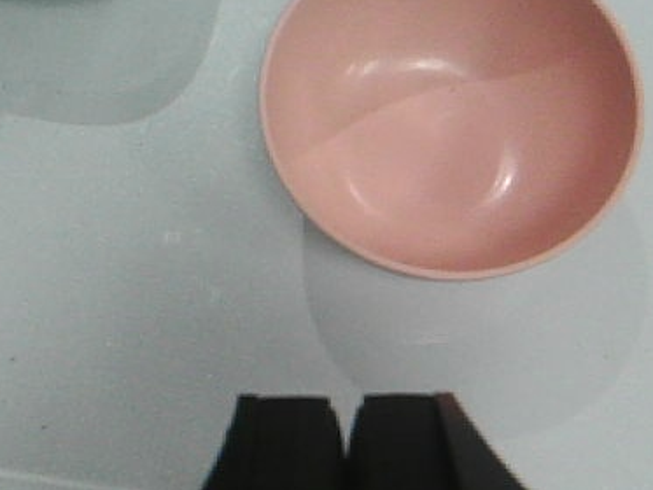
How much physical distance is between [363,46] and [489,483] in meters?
0.283

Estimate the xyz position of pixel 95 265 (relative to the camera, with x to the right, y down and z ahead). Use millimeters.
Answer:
(-92, 8, 345)

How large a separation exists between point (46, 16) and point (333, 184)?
151mm

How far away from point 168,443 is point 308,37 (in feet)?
0.544

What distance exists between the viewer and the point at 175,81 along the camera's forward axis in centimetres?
36.9

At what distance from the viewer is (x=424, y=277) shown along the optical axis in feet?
0.941

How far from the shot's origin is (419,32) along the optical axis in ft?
1.140

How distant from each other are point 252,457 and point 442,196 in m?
0.253

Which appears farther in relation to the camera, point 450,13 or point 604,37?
point 450,13

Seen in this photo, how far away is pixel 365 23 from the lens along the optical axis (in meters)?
0.346

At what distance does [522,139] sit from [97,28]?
188 millimetres

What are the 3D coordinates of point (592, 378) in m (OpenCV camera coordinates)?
(0.102, 0.051, 0.334)

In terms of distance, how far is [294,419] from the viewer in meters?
0.103

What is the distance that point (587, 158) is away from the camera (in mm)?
319

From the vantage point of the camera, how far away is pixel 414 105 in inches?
13.88

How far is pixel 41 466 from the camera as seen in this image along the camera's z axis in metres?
0.323

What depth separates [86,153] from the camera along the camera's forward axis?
0.359 meters

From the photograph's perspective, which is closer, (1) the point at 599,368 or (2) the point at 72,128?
(1) the point at 599,368

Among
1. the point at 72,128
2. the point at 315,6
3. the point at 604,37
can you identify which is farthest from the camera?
the point at 72,128

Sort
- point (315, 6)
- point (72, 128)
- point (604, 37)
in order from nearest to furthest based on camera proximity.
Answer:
1. point (604, 37)
2. point (315, 6)
3. point (72, 128)

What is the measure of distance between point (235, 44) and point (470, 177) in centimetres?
11.9

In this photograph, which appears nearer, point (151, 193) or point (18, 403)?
point (18, 403)

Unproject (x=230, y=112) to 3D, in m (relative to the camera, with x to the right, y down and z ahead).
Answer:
(-0.041, -0.056, 0.365)
